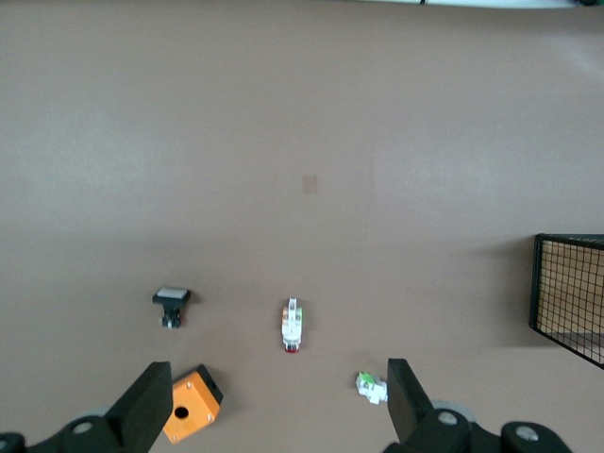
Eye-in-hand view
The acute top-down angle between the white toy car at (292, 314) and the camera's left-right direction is 90 degrees.
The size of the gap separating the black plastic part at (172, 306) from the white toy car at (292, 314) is 15.1 cm.
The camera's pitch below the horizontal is 85 degrees.
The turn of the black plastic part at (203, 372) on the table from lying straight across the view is 56 degrees.
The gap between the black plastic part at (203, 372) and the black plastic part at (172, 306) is 7.4 cm.
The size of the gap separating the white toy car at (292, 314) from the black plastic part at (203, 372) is 13.6 cm.
